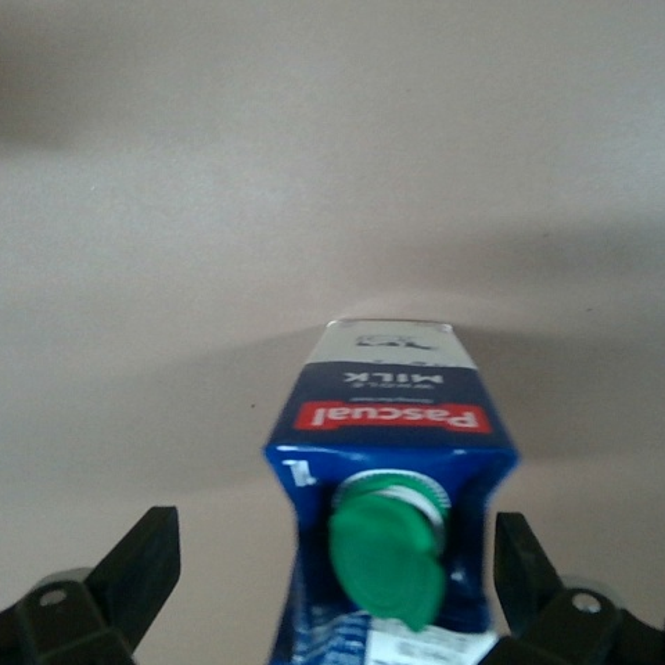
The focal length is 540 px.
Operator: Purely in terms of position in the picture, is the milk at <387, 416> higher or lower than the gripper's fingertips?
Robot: higher
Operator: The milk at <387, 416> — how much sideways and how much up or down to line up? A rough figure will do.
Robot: right 2 cm / up 4 cm
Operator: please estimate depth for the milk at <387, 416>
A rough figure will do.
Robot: about 16 cm
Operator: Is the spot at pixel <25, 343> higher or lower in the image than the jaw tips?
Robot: higher
